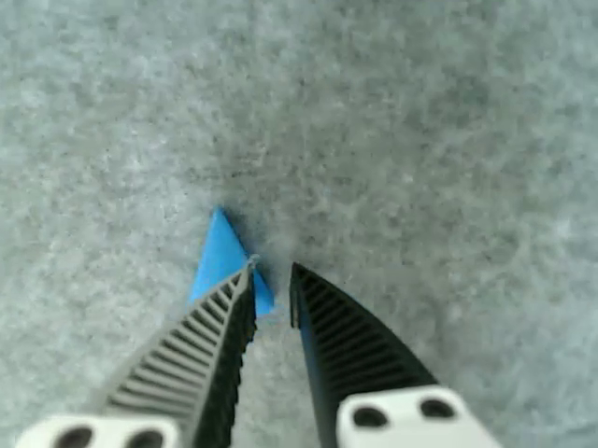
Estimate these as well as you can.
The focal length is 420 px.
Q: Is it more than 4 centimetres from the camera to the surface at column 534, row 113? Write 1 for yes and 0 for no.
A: 1
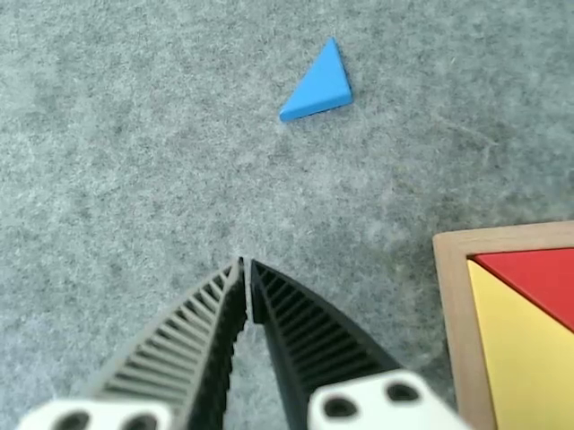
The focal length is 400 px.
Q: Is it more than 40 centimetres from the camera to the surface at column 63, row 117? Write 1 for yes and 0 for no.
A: 0
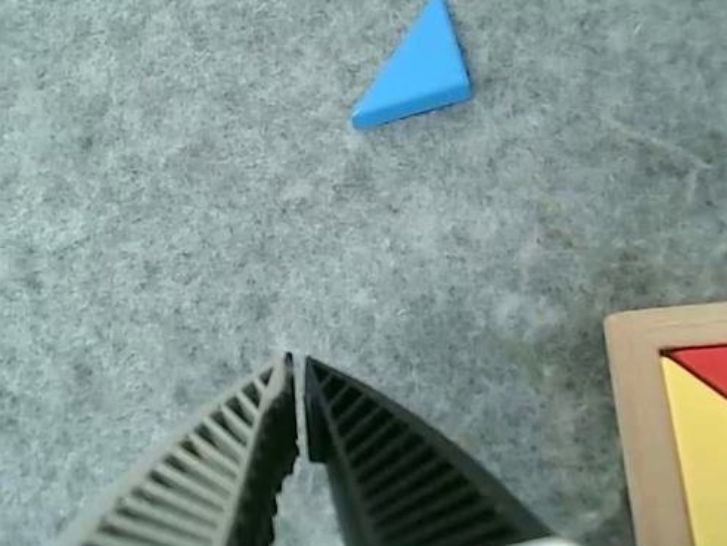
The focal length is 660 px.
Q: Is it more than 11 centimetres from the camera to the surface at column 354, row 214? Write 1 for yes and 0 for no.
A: 1
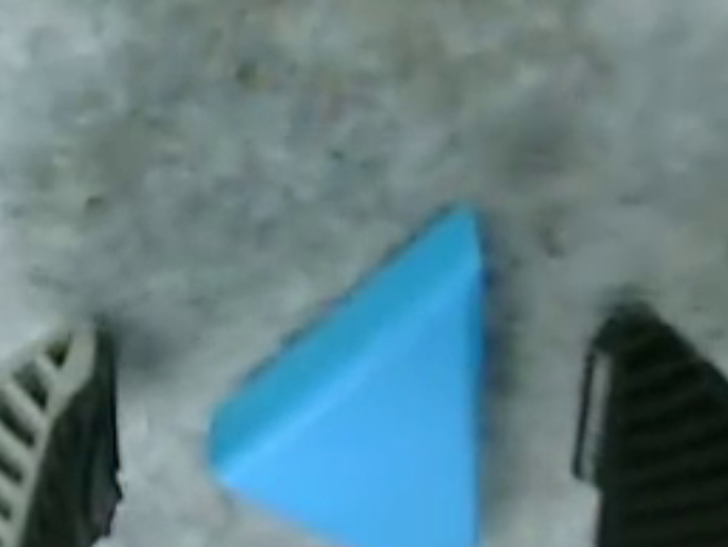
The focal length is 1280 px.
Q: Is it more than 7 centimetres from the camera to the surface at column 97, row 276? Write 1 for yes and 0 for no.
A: 1
